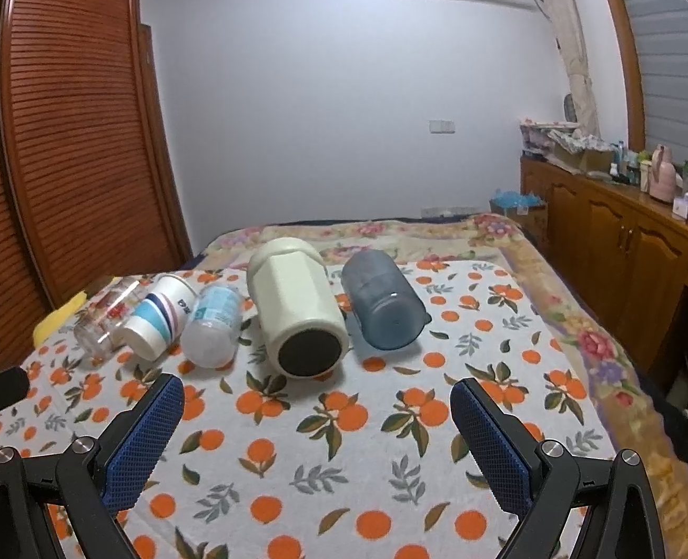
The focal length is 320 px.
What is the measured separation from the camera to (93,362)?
299mm

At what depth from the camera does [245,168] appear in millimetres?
2122

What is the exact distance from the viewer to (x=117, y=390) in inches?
10.21

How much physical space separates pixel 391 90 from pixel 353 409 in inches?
82.76

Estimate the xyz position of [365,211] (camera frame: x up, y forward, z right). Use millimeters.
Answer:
(479, 2237, 152)

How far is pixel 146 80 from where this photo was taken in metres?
1.019

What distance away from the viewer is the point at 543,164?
1.647 metres

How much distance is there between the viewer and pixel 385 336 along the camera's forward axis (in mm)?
291

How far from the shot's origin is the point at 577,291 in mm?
1398

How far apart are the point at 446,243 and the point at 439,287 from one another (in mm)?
875

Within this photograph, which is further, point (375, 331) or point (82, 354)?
point (82, 354)

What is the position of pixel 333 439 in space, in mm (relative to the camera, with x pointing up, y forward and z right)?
(-118, 218, -6)

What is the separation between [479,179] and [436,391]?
7.133ft

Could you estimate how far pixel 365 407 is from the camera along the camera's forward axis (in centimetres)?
24.5

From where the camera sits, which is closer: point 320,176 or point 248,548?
point 248,548

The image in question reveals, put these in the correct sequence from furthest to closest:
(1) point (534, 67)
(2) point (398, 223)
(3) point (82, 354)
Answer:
(1) point (534, 67) > (2) point (398, 223) > (3) point (82, 354)

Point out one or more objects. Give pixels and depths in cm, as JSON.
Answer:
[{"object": "blue-grey cup", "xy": [384, 302], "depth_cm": 28.2}, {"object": "cream cup", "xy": [297, 312], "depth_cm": 25.1}]

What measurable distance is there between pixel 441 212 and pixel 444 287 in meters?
1.954
